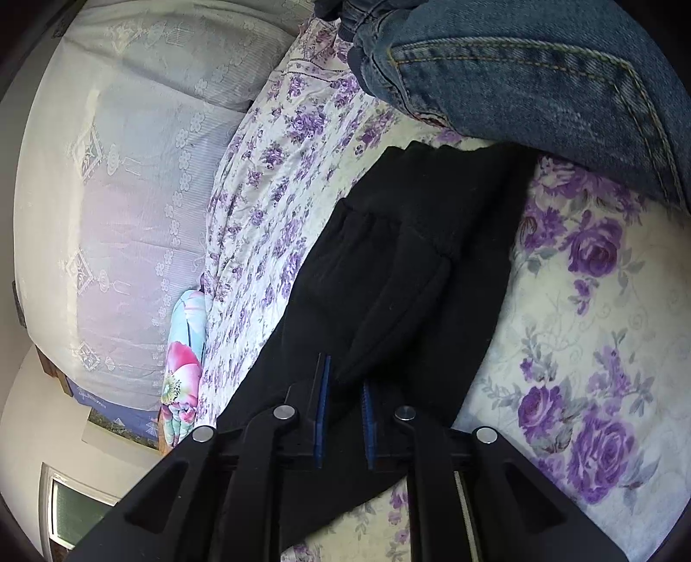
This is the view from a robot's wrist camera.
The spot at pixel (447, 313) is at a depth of 0.090 m.
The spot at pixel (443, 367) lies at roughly 0.085 m from the camera.
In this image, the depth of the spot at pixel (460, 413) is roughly 0.072 m.
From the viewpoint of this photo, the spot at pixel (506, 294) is 0.072 m away.
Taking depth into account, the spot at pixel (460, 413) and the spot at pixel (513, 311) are 0.036 m apart.
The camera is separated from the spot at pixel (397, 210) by 0.120 m.
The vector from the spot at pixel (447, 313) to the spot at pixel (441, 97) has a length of 0.085 m.
